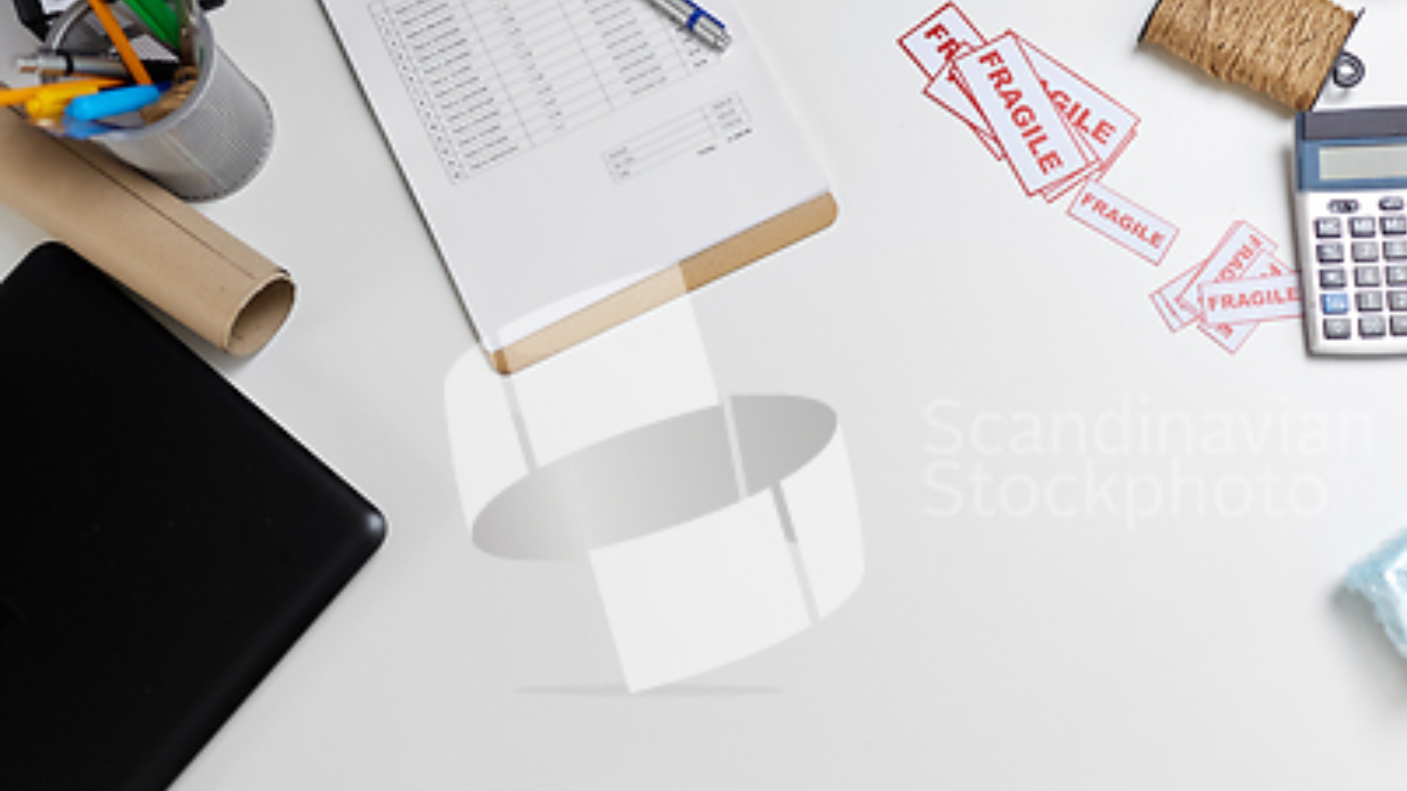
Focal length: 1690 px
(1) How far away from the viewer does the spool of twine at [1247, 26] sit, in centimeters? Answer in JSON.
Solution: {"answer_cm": 94.5}
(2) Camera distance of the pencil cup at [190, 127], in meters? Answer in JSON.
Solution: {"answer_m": 0.907}
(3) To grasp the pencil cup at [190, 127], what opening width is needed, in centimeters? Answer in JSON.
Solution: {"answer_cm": 7.8}
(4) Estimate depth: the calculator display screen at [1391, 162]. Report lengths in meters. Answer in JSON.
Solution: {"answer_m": 0.941}
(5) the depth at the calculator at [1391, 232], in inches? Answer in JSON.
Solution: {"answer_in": 36.8}
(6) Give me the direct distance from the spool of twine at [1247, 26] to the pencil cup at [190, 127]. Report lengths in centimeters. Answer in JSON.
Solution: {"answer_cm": 58.1}
